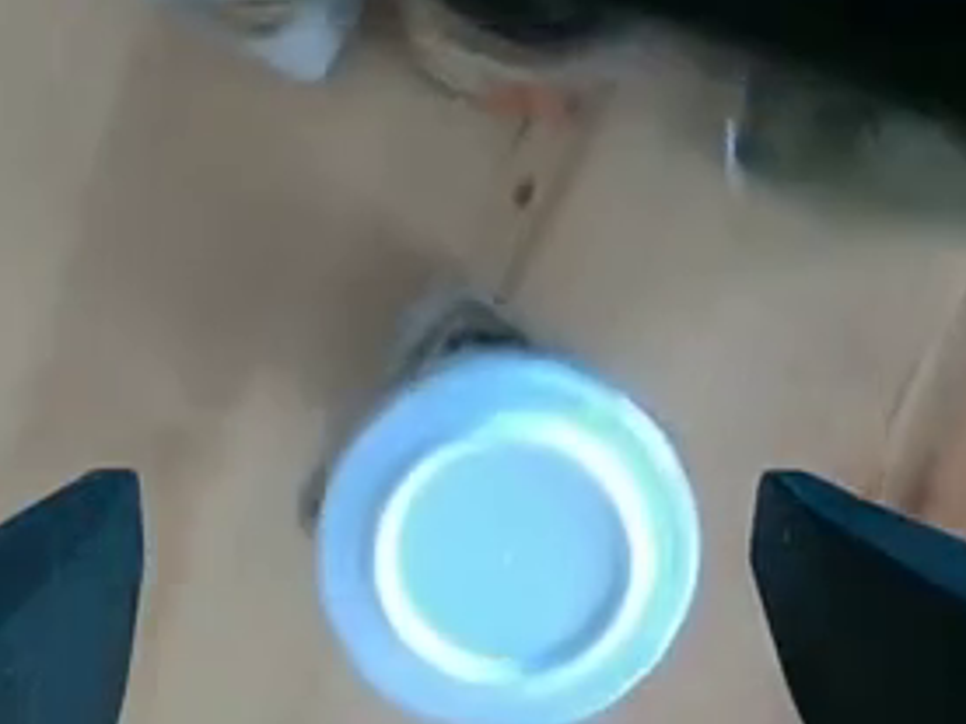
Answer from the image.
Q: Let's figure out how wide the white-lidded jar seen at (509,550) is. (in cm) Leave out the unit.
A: 4.7
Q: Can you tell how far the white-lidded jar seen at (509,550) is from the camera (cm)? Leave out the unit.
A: 13.2
